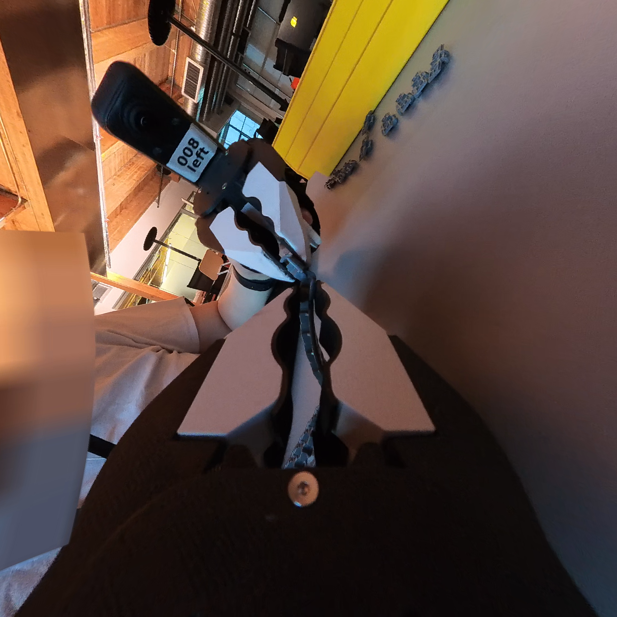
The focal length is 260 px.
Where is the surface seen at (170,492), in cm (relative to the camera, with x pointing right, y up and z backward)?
(-2.7, -3.5, -5.0)

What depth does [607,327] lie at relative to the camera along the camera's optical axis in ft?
0.241

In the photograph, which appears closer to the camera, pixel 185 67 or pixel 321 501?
pixel 321 501

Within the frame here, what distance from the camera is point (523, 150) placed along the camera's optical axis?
12.1cm

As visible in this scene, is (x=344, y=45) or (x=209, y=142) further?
(x=344, y=45)

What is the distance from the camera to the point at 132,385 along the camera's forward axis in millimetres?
322

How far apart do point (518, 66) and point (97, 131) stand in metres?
4.510

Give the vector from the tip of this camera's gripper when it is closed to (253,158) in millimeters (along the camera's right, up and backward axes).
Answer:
(-41, 103, -48)

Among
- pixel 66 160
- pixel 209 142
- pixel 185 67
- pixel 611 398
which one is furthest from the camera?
pixel 185 67

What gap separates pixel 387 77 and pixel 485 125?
245 mm

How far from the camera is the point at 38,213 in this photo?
3.293 meters

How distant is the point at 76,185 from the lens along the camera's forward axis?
3388mm

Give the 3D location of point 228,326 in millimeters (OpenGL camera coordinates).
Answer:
(-139, -31, -449)

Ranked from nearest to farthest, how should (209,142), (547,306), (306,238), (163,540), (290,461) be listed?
1. (163,540)
2. (547,306)
3. (306,238)
4. (290,461)
5. (209,142)

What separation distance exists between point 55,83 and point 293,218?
4.080 meters

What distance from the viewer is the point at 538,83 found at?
0.127 metres

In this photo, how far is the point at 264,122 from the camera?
10.543ft

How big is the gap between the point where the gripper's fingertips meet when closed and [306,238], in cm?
2.9

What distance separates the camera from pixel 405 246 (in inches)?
6.83

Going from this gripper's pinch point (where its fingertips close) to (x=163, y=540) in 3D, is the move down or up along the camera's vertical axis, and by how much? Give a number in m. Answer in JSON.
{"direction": "down", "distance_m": 0.052}

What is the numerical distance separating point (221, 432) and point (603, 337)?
4.25 inches

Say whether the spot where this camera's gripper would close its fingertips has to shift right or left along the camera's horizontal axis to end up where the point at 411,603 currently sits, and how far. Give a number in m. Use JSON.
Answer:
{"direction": "right", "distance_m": 0.017}

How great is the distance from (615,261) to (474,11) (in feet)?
0.883

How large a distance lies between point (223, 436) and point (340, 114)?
416 millimetres

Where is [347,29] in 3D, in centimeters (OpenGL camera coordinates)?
(4.3, 30.5, -28.3)

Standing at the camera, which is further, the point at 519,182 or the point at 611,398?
the point at 519,182

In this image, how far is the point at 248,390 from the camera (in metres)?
0.075
